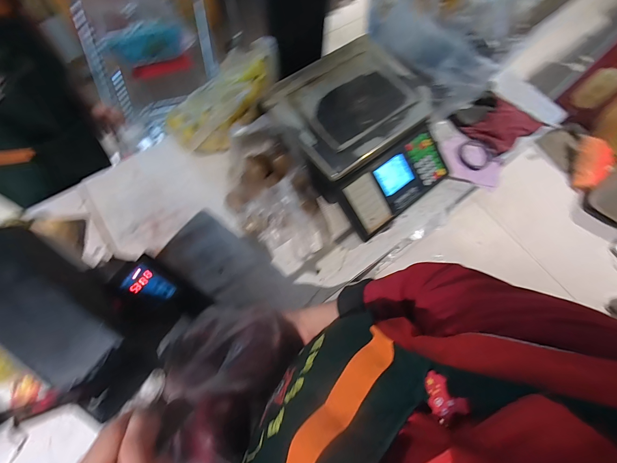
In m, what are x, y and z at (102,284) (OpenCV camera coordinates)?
(-0.249, 0.065, 0.347)

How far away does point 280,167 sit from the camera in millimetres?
717

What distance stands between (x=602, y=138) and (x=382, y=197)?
1850 millimetres

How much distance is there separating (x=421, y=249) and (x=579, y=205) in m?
1.007

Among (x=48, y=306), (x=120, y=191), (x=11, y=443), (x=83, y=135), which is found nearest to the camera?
(x=11, y=443)

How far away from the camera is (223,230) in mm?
735

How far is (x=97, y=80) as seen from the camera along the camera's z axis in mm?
923

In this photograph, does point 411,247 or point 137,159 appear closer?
point 137,159

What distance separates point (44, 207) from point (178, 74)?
0.658 metres

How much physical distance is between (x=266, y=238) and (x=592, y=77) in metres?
2.062

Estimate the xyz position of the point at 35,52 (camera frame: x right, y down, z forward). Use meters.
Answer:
(-0.682, -0.447, 0.717)

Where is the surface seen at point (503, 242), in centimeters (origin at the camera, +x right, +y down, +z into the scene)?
(106.6, 5.9, 156.6)

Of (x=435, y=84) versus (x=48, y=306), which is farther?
(x=435, y=84)

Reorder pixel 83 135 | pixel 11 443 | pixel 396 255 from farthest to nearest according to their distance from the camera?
pixel 396 255 > pixel 83 135 > pixel 11 443

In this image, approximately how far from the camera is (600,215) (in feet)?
5.193

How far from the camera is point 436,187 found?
30.87 inches

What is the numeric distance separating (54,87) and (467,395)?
1.115 metres

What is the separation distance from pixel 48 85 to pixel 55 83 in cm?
4.5

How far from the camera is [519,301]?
25.2cm

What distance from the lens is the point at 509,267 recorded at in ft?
5.097

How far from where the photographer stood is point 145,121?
125.6 centimetres

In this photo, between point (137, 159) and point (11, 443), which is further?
point (137, 159)

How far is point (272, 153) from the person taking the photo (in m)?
0.723
